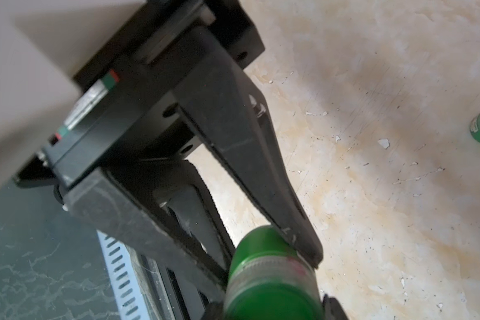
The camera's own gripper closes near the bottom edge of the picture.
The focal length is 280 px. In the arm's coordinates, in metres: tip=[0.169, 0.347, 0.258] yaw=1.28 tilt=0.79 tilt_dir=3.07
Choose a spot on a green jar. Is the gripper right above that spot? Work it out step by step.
Green jar: at (271, 302)
Where the gripper would land: (270, 316)
Offset right in the image: about 0.002 m
Offset up in the image: about 0.006 m
Image right, in the arm's axes = (cos(yaw), sin(yaw)) = (cos(1.28), sin(1.28)) = (0.287, 0.958)
Image up, in the arm's axes = (-sin(yaw), cos(yaw)) = (-0.958, 0.287)
Move = offset right * image right + offset up * image up = 0.002 * (0.287, 0.958) + 0.006 * (-0.958, 0.287) = (-0.005, 0.004) m
New position = tip + move = (0.169, 0.347) + (-0.005, 0.004) = (0.164, 0.351) m
Length of the move = sqrt((-0.005)^2 + 0.004^2) = 0.006 m
Lined up (within 0.02 m)? 0.006 < 0.02, so yes
